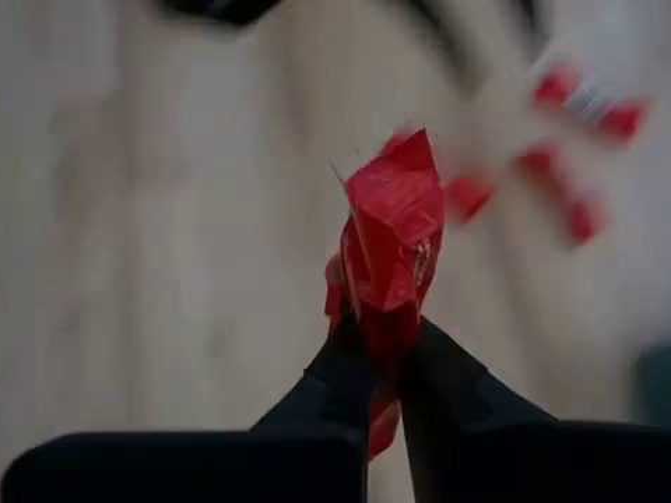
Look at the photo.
Q1. Compute the depth of the spot at (582, 229) in camera coordinates. Give it in centimeters. Roughly is fine. Just the number.
A1. 34

Q2. Depth of the crinkly red wrapped candy at (389, 239) from the viewer, in centimeters? Roughly is fine. Just the number.
A2. 8

Q3. Give me the range from the camera to the spot at (494, 27). Give it in centimeters. Roughly is fine. Just the number.
A3. 39

Q4. Tell me the distance from the viewpoint to the spot at (652, 352). Give it in centimeters. Roughly is fine. Just the number.
A4. 33

